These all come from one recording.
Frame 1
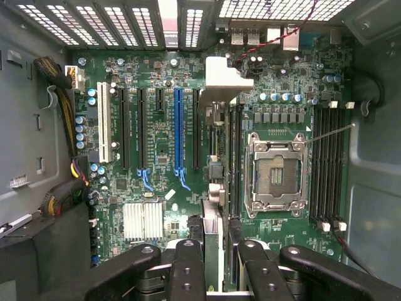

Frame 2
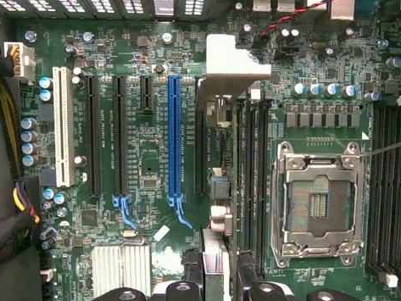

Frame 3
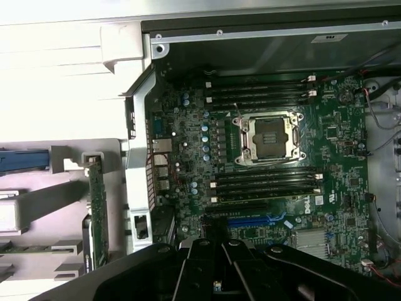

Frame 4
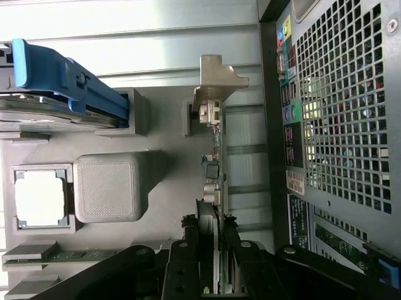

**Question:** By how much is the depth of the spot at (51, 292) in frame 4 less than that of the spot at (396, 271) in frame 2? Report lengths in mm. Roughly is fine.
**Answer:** 190

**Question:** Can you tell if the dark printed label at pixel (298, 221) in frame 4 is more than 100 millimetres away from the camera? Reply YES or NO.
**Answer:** YES

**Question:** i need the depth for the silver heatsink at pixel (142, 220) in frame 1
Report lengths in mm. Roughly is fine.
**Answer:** 281

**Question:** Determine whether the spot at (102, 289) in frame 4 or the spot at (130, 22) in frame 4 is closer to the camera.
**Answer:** spot at (102, 289) in frame 4

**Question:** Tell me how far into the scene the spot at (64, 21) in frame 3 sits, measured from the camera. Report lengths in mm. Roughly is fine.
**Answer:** 359

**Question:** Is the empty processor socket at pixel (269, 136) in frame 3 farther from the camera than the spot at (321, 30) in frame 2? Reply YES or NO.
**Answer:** YES

